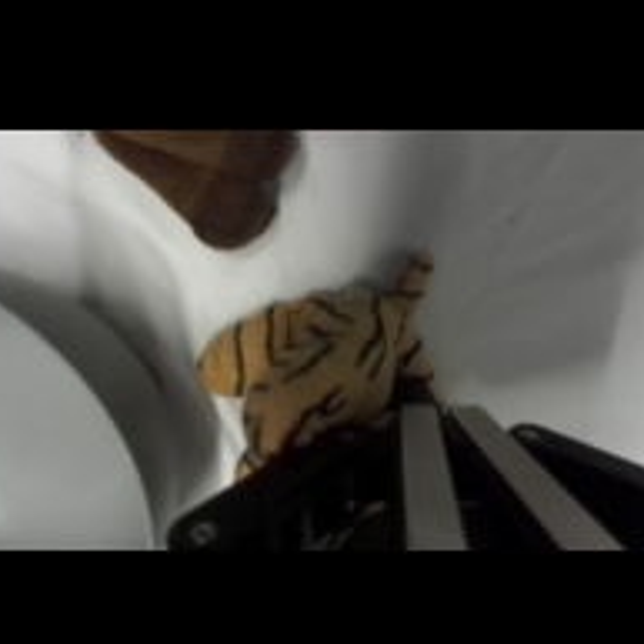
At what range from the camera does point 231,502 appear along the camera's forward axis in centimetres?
8.7

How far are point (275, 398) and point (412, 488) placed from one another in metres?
0.044

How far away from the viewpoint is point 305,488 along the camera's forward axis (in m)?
0.096

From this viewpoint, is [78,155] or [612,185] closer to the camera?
[612,185]

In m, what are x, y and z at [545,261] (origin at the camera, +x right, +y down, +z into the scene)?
(0.084, -0.022, 0.151)

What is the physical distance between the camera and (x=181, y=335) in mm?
175

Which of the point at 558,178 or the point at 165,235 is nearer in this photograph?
the point at 558,178

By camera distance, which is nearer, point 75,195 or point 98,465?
point 75,195

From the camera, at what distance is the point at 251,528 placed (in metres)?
0.080

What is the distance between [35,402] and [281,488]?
0.520 feet

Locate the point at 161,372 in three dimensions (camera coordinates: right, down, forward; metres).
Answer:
(-0.071, 0.022, 0.179)

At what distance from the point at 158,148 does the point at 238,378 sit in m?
0.083

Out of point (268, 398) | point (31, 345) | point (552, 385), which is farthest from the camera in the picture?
point (31, 345)

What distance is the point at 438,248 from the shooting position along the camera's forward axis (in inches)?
6.08

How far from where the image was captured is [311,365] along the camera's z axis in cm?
11.4

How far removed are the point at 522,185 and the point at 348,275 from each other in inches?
2.76

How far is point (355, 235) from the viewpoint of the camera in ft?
0.516

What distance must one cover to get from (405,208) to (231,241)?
0.065 metres

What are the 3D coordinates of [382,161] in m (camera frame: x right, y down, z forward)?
(0.022, -0.059, 0.151)

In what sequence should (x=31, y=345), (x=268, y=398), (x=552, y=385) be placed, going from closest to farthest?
(x=268, y=398), (x=552, y=385), (x=31, y=345)

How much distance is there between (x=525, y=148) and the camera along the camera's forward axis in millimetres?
144

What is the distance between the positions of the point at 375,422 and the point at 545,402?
0.087 meters

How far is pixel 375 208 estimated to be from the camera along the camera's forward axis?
0.155 meters
